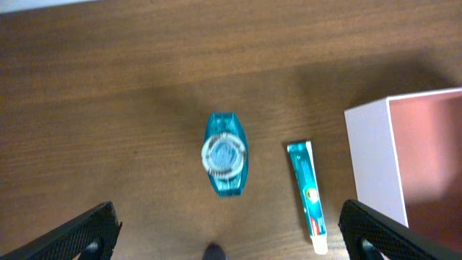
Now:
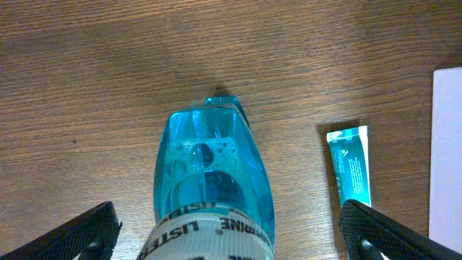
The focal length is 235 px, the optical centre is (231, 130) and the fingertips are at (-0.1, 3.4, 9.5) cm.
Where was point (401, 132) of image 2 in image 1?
[332, 146]
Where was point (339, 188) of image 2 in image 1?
[297, 180]
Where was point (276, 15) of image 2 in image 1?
[255, 82]
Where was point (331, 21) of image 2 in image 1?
[285, 85]
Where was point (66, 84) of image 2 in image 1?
[134, 118]
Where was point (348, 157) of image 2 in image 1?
[300, 160]
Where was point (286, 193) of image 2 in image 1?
[265, 186]
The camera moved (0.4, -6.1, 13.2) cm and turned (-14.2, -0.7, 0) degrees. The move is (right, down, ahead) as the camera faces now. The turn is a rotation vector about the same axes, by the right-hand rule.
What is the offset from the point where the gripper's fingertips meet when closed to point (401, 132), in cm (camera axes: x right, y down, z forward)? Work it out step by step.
Match in image 1: (332, 146)
Lens distortion: small
Corrected for the turn = (332, 146) rotated by (14.2, 0.7, 0) degrees = (337, 87)
Disparity in x = 337 - 401 = -64 px
Pixels from centre = 337 - 231 = 106 px
Depth = (focal length * move right - pixels from centre * move ahead) / disparity = (235 * 0.4 - 106 * 13.2) / (-64) = (94 - 1399.2) / (-64) = -1305.2 / (-64) = 20.4 cm
Right of the camera = (x - centre x) * depth / focal length = (401 - 231) * 20.4 / 235 = 14.8 cm
Down from the camera = (y - centre y) * depth / focal length = (132 - 130) * 20.4 / 235 = 0.2 cm
From the fingertips = (right, down, depth) - fingertips = (14.8, 0.2, 20.4) - (-0.1, 3.4, 9.5) = (14.9, -3.2, 10.9) cm
Between the fingers? no
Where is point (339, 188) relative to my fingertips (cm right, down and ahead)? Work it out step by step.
Match in image 1: (297, 180)
Lens distortion: small
Corrected for the turn = (297, 180) rotated by (14.2, 0.7, 0) degrees = (299, 121)
Disparity in y = 121 - 188 = -67 px
Pixels from centre = 121 - 130 = -9 px
Depth = (focal length * move down - pixels from centre * move ahead) / disparity = (235 * (-6.1) - (-9) * 13.2) / (-67) = (-1433.5 - (-118.8)) / (-67) = -1314.7 / (-67) = 19.6 cm
Right of the camera = (x - centre x) * depth / focal length = (339 - 231) * 19.6 / 235 = 9.0 cm
Down from the camera = (y - centre y) * depth / focal length = (188 - 130) * 19.6 / 235 = 4.8 cm
From the fingertips = (right, down, depth) - fingertips = (9.0, 4.8, 19.6) - (-0.1, 3.4, 9.5) = (9.1, 1.4, 10.1) cm
Between the fingers? no
